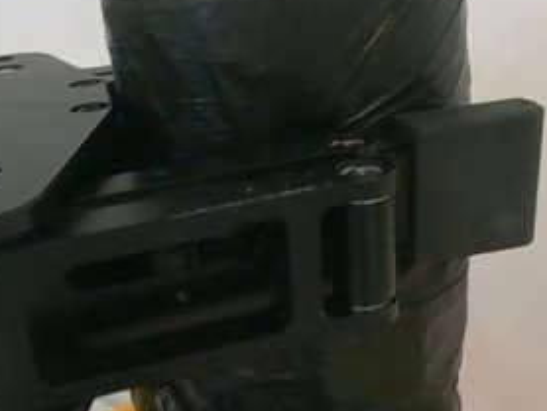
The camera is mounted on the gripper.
Relative to the camera, is point x=451, y=128 farther off than point x=109, y=250? Yes or no? Answer: yes
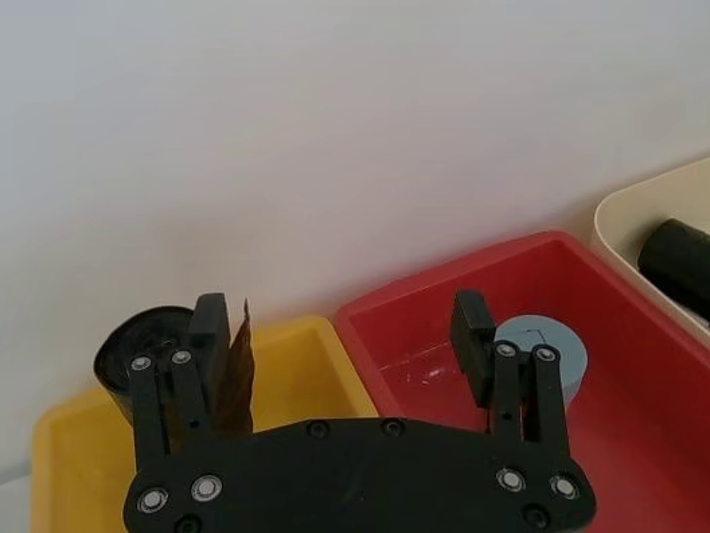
Relative to the camera, is point x=620, y=34 farther off than point x=556, y=222? Yes or no? Answer: no
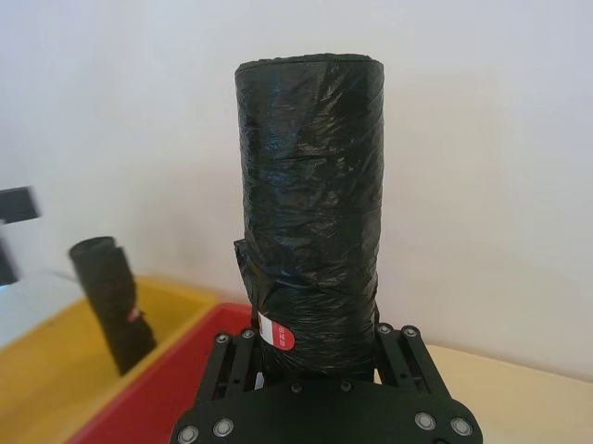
Relative to the camera, is point x=566, y=131 farther off than point x=300, y=295? Yes or no? Answer: yes
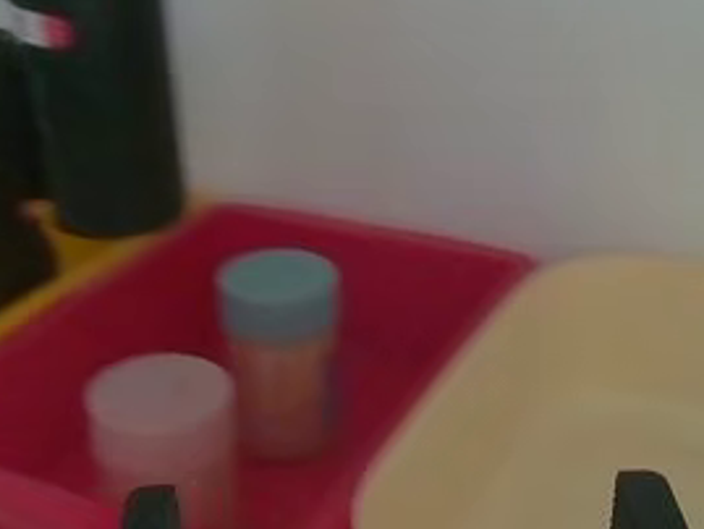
Relative to the camera, is point x=346, y=226 farther off than point x=66, y=32? Yes or no? Answer: yes
